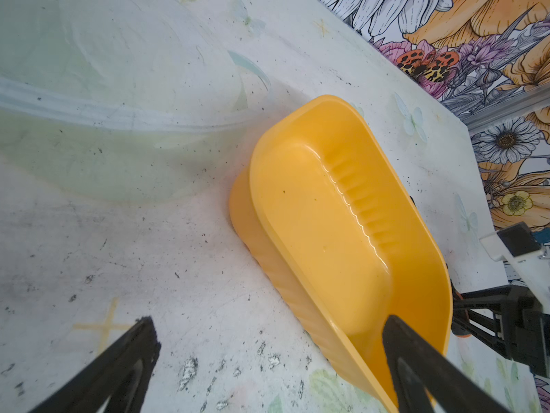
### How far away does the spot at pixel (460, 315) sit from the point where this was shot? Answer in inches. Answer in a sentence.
Measured from the camera, the spot at pixel (460, 315) is 13.0 in away.

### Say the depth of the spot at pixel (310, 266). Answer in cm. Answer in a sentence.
The camera is separated from the spot at pixel (310, 266) by 23.7 cm.

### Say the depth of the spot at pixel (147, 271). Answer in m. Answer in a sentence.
Along the camera's viewing axis, the spot at pixel (147, 271) is 0.159 m out.

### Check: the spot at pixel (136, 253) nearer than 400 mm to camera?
Yep.

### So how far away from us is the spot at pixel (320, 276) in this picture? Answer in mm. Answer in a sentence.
From the lens, the spot at pixel (320, 276) is about 242 mm away.

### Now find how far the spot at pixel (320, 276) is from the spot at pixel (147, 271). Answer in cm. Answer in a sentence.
The distance from the spot at pixel (147, 271) to the spot at pixel (320, 276) is 16.0 cm.

